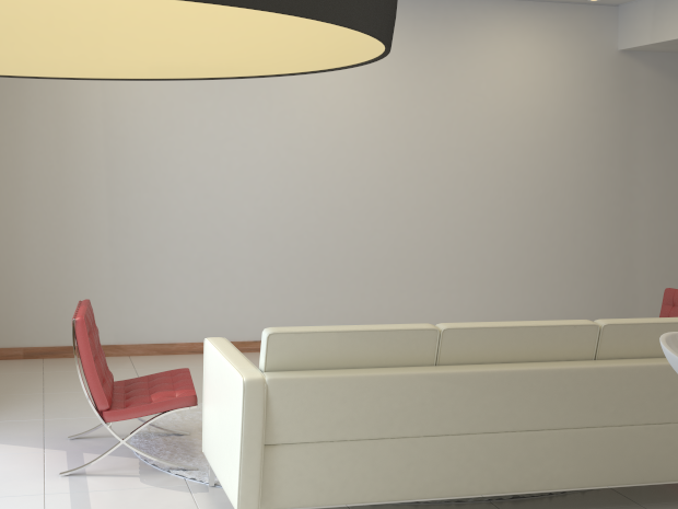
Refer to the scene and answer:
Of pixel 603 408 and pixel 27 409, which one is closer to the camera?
pixel 603 408

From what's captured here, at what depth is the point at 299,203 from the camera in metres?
8.47

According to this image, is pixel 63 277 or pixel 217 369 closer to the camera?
pixel 217 369

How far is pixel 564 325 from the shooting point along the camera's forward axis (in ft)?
14.7

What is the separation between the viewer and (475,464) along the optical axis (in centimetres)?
447

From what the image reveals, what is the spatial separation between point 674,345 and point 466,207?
209 inches

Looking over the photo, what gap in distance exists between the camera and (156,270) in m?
8.15

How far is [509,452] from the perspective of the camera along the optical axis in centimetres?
450

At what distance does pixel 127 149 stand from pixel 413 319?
298 cm

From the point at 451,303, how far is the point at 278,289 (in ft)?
5.33

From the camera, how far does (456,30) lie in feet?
28.7

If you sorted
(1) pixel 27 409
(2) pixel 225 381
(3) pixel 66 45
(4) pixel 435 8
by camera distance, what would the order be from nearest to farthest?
(3) pixel 66 45, (2) pixel 225 381, (1) pixel 27 409, (4) pixel 435 8

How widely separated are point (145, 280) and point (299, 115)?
1.94 m

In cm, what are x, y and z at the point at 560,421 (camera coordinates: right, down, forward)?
(99, 74, 453)

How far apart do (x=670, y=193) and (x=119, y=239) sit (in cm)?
528

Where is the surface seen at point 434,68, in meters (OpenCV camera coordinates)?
(0.87, -1.69, 8.73)

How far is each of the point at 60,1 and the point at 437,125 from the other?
7.89 meters

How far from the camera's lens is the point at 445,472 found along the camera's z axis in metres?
4.43

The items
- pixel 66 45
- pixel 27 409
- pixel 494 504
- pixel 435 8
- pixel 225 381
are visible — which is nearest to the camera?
pixel 66 45

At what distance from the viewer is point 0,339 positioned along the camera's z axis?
25.7ft

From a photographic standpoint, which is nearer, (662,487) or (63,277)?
(662,487)

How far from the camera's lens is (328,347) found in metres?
4.19

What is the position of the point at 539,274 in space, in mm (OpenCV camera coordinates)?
(1859, 171, 9227)
